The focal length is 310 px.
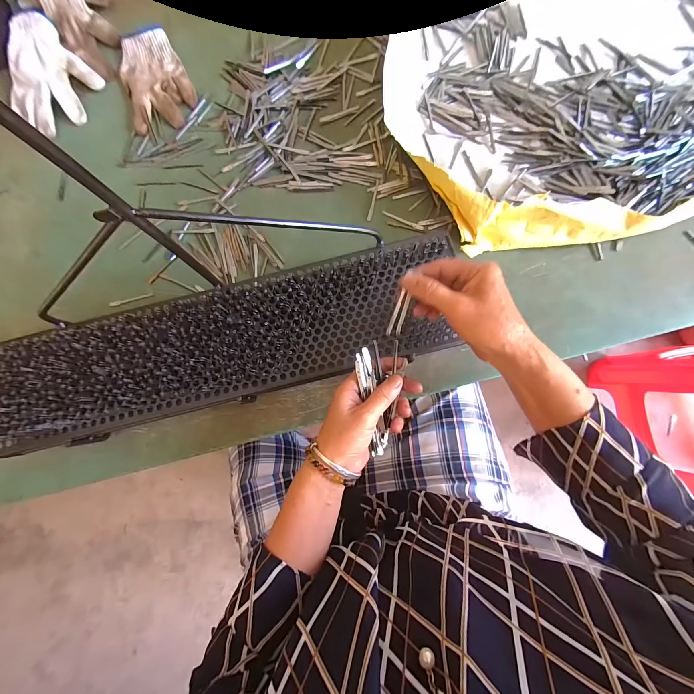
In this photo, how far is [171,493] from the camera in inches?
41.28

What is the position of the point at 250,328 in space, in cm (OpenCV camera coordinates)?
(-11.7, -2.2, 37.2)

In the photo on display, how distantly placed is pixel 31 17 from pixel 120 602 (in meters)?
1.50

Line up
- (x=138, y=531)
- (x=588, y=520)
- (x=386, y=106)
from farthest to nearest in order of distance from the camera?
(x=138, y=531), (x=386, y=106), (x=588, y=520)

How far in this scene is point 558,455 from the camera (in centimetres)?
28.9

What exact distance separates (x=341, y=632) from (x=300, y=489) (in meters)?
0.11

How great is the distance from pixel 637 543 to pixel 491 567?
124 mm

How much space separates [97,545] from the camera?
105.8 centimetres

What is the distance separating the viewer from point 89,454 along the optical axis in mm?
447

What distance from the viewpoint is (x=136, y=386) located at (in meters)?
0.37

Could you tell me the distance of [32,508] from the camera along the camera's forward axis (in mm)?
999

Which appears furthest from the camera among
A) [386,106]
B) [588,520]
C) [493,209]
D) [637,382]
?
[637,382]

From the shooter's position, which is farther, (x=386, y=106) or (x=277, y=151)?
(x=277, y=151)

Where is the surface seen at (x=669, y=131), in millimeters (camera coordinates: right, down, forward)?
(479, -320, 456)

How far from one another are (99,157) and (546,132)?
0.72 m

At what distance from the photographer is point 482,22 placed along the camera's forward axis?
50.7 cm

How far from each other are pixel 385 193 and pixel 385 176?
0.03 m

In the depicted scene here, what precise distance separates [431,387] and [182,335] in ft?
1.08

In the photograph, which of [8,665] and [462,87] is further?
[8,665]

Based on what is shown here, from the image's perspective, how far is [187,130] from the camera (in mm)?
511

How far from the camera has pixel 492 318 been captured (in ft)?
0.86

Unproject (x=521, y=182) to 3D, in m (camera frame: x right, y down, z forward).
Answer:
(0.256, -0.241, 0.449)

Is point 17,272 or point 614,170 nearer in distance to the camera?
point 614,170
